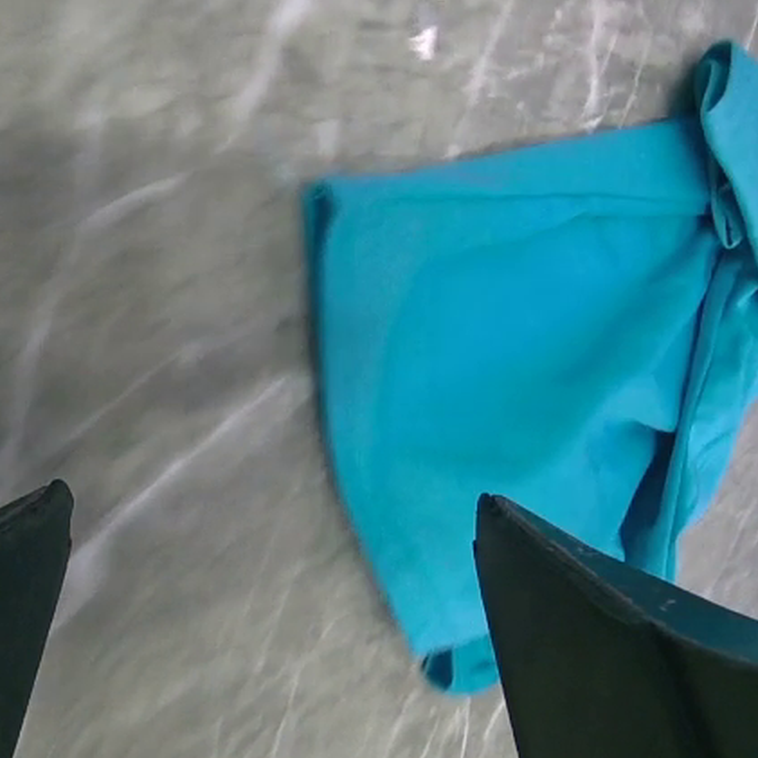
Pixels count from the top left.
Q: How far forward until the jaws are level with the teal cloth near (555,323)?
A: 134 mm
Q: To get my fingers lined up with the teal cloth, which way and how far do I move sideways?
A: right 109 mm
